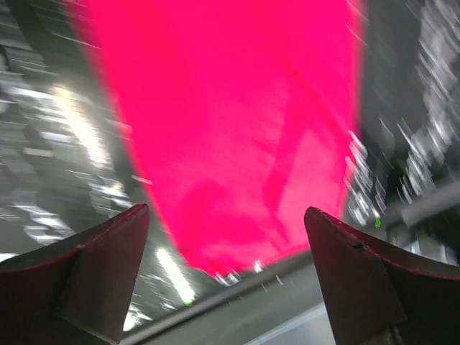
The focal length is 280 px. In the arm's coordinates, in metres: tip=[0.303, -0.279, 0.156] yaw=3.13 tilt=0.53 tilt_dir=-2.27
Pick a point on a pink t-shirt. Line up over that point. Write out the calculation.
Pink t-shirt: at (230, 116)
Where the gripper would land: (177, 133)
Error right in the picture ≈ 0.051 m
Error up in the picture ≈ 0.014 m
Picture right, in the arm's axes = (cos(yaw), sin(yaw)) = (cos(3.13), sin(3.13)) = (-1.000, 0.012)
Picture up, in the arm's axes = (-sin(yaw), cos(yaw)) = (-0.012, -1.000)
Move = error right * picture right + error up * picture up = 0.051 * (-1.000, 0.012) + 0.014 * (-0.012, -1.000) = (-0.051, -0.013) m
Target = tip + move = (0.303, -0.279) + (-0.051, -0.013) = (0.252, -0.292) m
Length of the move = sqrt((-0.051)^2 + (-0.013)^2) = 0.053 m
Already lined up (within 0.02 m)? 0.053 >= 0.02, so no
